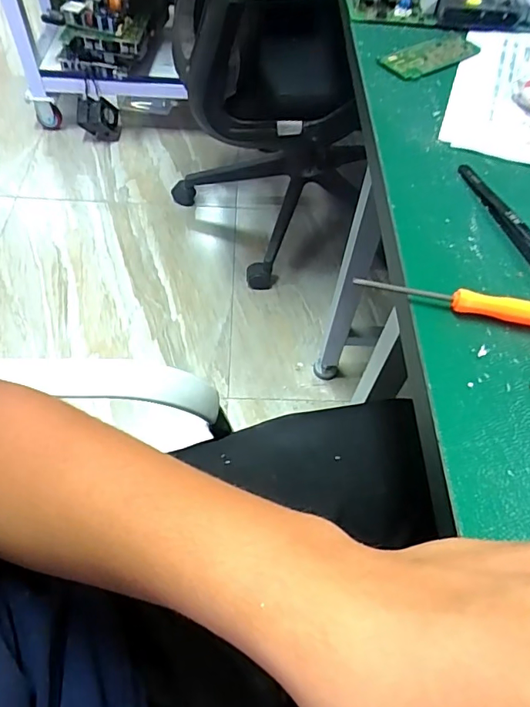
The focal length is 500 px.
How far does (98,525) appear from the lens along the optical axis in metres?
0.204

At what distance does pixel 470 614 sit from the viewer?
136mm

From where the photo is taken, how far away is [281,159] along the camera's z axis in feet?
4.129

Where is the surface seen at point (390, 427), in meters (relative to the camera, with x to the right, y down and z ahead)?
(0.131, 0.078, 0.521)

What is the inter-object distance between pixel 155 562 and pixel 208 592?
0.028m

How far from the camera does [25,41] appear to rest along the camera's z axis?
141.3cm

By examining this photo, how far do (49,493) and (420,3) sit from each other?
488mm

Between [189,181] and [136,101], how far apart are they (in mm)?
417

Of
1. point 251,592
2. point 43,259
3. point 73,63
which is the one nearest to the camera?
point 251,592

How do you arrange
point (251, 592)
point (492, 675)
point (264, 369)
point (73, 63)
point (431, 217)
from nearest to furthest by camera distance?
1. point (492, 675)
2. point (251, 592)
3. point (431, 217)
4. point (264, 369)
5. point (73, 63)

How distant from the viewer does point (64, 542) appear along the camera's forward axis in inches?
8.49

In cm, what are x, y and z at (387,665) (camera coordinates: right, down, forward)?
(3.3, 8.3, 13.2)

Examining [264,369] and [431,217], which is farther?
[264,369]

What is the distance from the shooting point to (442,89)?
1.217 ft

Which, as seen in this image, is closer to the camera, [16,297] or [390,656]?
[390,656]

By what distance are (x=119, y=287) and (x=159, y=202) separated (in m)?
0.308

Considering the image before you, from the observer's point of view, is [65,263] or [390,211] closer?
[390,211]

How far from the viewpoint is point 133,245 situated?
1362 mm

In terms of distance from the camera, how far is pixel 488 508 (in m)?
0.194

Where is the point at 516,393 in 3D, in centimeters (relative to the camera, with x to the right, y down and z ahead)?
(11.3, 1.8, 22.4)

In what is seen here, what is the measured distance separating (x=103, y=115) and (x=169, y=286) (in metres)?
0.715

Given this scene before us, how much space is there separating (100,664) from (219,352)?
88.0cm

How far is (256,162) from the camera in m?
1.309
